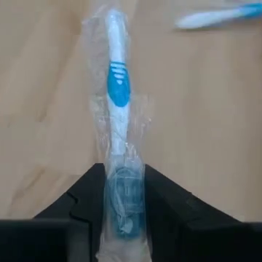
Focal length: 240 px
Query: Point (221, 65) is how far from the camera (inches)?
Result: 8.8 inches
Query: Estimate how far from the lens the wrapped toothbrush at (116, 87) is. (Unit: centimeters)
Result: 12.8 centimeters
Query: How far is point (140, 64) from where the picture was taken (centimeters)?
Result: 21.5 centimeters
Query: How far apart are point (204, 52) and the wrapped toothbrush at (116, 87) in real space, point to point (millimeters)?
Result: 134 millimeters
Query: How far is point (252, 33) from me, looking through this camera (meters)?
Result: 0.244 meters
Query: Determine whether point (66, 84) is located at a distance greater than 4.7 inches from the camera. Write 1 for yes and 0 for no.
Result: 1
